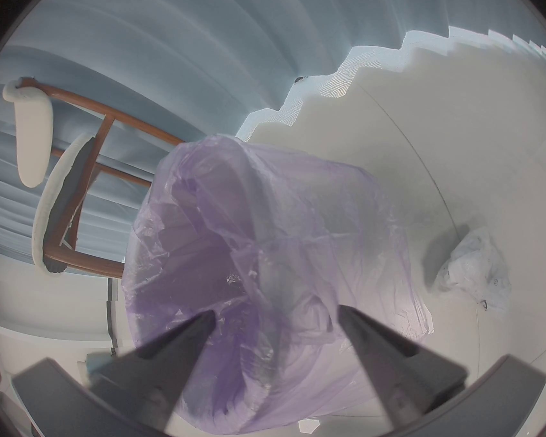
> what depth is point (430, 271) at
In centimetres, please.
17.5 cm
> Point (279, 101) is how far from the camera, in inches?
15.8 in
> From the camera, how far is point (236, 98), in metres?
0.456 m
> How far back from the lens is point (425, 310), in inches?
6.4 in
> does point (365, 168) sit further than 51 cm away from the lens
no
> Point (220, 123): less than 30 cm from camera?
no
